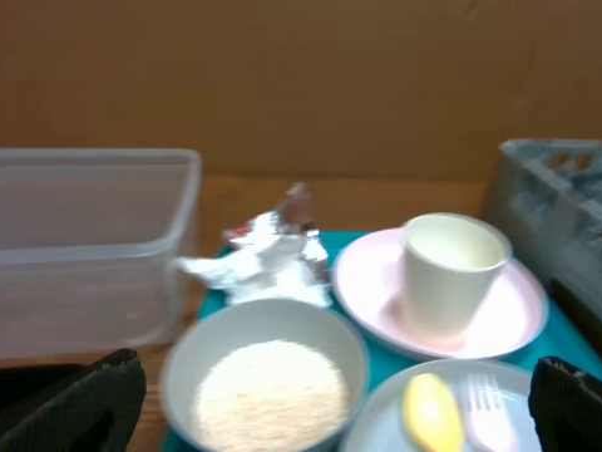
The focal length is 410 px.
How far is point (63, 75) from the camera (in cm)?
53.5
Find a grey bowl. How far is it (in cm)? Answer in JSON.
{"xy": [264, 320], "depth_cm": 29.8}
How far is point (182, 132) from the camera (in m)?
0.581
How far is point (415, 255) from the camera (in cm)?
28.8
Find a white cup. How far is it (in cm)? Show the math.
Location: (455, 246)
Opposite edges: (452, 341), (459, 215)
Span in the image = √((459 − 452)² + (341 − 215)²) = 126 px
Physical span ≈ 10.0 cm
Depth = focal length × physical span ÷ span in the image = 410 × 10.0 ÷ 126 = 32.5 cm
